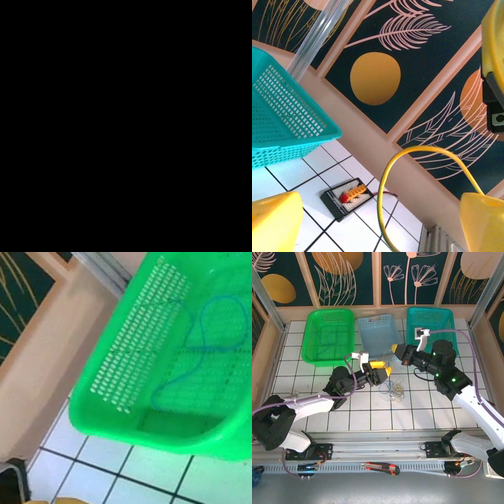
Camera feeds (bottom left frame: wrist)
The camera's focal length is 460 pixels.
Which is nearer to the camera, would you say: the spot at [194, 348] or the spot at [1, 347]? the spot at [194, 348]
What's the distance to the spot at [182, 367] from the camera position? 25.9 inches
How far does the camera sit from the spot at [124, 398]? 25.8 inches
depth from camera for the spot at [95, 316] 36.8 inches
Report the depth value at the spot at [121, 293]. 37.7 inches
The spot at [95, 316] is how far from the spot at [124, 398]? 12.8 inches
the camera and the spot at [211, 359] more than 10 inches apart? yes
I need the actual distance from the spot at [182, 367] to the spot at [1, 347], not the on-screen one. 13.3 inches
